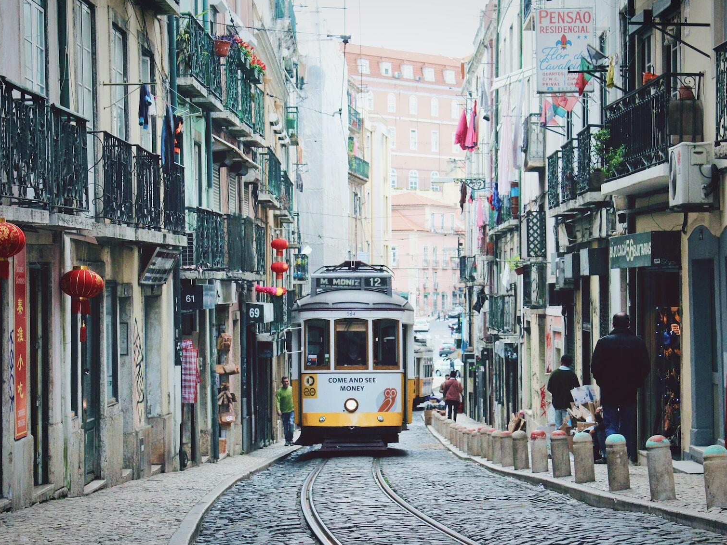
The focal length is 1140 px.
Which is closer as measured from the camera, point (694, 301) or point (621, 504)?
point (621, 504)

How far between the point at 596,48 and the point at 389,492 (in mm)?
9006

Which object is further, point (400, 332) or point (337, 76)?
point (337, 76)

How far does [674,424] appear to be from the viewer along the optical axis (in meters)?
16.8

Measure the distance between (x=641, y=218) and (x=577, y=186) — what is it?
12.6ft

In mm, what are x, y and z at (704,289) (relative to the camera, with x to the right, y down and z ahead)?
(4569, 223, 15260)

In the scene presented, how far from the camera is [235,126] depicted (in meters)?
26.9

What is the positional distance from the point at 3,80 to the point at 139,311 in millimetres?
8199

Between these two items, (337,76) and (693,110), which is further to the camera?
(337,76)

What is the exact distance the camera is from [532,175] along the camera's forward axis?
106 feet

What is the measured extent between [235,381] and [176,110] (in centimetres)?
949

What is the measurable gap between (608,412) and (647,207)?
4.24m

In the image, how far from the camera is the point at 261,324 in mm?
32022

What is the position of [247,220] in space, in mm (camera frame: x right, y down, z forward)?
(-2695, -1213, 26614)

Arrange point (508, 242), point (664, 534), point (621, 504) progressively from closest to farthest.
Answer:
point (664, 534) → point (621, 504) → point (508, 242)

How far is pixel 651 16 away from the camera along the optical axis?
642 inches

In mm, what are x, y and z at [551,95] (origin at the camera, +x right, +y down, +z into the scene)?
(3631, -3421, 22080)

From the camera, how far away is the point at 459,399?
133 feet

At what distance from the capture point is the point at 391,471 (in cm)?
1891

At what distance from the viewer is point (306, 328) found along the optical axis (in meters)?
23.5

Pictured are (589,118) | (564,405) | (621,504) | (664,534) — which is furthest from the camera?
(589,118)

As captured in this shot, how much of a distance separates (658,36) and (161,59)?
28.1ft

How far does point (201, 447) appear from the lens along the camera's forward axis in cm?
2367
